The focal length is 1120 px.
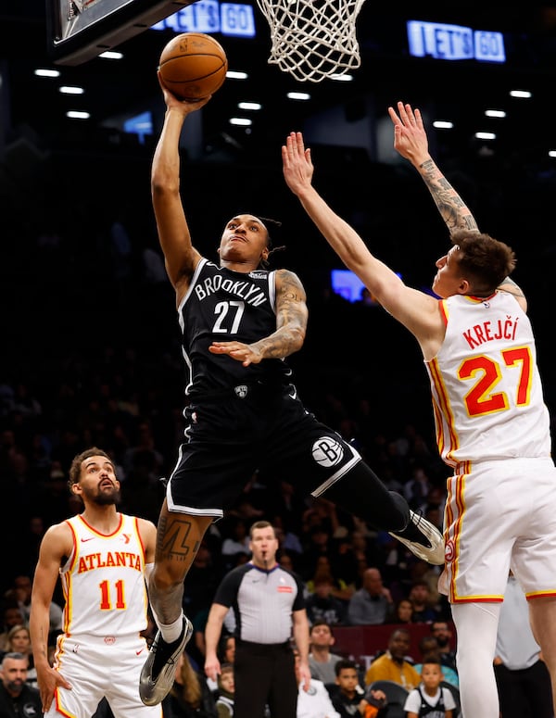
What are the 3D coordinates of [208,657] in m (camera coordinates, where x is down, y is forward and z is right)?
(2.42, 9.12, -0.56)

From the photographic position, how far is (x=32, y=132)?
68.6 ft

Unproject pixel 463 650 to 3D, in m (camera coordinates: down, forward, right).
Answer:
(1.18, 4.53, 0.75)

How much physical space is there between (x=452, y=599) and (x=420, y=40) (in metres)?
17.1

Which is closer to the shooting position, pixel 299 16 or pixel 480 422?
pixel 480 422

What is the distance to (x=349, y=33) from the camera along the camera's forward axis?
6.18m

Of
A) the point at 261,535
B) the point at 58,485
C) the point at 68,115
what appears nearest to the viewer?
the point at 261,535

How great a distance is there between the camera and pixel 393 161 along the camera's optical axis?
24750 mm

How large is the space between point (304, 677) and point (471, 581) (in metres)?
5.25

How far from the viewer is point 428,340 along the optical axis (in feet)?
15.8

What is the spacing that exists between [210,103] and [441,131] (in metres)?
5.03

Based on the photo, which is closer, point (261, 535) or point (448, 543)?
point (448, 543)

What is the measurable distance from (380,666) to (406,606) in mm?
1500

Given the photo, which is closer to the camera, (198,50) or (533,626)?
(533,626)

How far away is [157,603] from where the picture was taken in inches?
218

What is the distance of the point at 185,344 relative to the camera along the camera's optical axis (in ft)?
18.9

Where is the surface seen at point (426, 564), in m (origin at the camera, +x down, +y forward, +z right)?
(2.57, 14.05, 1.86)

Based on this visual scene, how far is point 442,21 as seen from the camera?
20.6 metres

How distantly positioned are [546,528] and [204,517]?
5.34 feet

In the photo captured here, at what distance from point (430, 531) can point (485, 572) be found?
1470 mm

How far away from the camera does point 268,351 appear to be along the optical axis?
5.10 meters

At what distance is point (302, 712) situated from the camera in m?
10.1

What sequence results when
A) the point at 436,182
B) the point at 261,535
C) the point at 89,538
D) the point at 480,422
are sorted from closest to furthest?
the point at 480,422, the point at 436,182, the point at 89,538, the point at 261,535
